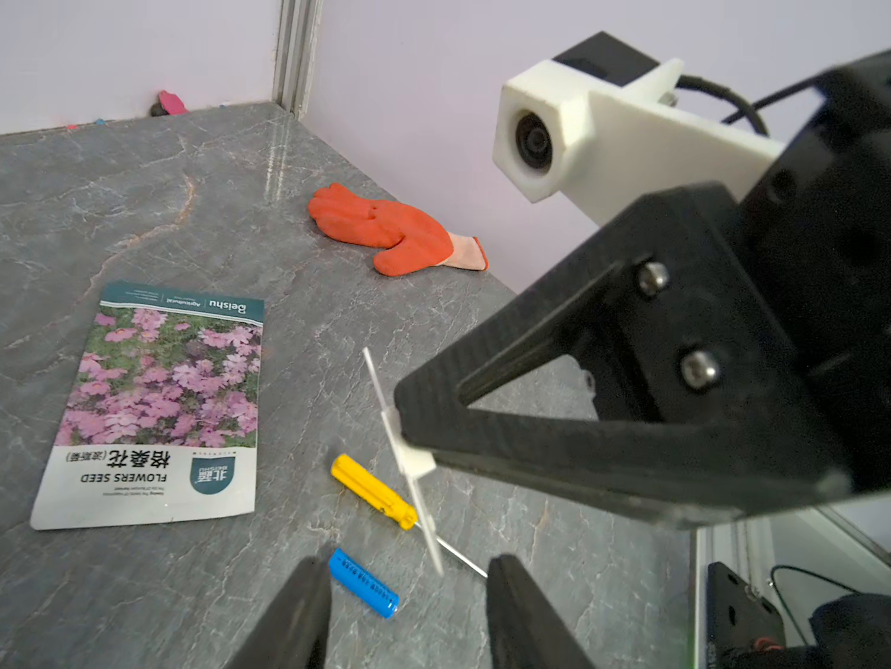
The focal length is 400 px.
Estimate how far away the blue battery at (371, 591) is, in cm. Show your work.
Real size: about 4.9 cm
Endpoints: (330, 558), (396, 611)
Size in pixels = sqrt((396 - 330)^2 + (611 - 558)^2) = 85 px
Depth = focal length * real size / size in pixels = 400 * 4.9 / 85 = 23.1 cm
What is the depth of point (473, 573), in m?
0.28
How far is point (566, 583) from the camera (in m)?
0.30
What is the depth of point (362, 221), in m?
0.45
